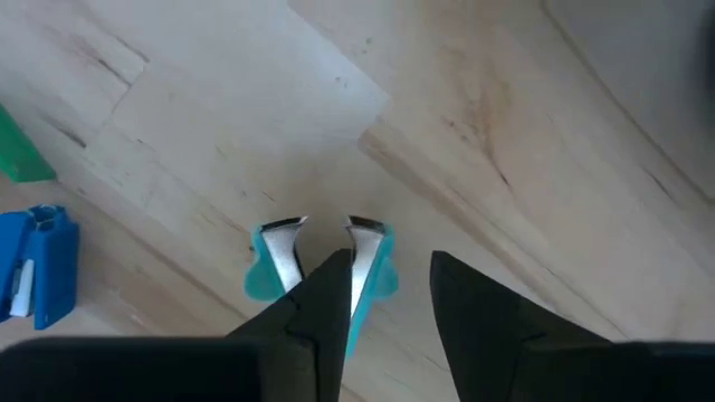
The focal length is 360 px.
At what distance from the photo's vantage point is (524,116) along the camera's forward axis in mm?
130

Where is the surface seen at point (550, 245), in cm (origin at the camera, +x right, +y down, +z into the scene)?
(7.3, 1.6, 13.8)

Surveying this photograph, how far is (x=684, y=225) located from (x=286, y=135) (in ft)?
0.511

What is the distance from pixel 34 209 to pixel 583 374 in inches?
6.23

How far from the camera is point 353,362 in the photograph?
0.142 metres

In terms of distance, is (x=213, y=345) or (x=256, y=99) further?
(x=256, y=99)

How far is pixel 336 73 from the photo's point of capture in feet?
0.410

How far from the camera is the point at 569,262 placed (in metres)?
0.140

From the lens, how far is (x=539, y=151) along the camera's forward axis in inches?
5.21

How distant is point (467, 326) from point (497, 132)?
0.080 m

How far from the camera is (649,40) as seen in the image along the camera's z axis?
0.128 metres

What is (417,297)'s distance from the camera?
13.9 centimetres

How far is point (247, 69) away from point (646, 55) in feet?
0.465

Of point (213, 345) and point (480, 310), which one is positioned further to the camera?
point (480, 310)

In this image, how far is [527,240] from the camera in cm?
13.7

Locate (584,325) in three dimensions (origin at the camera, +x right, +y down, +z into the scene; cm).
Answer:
(9.1, 4.9, 14.4)

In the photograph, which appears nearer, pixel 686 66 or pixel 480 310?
pixel 480 310
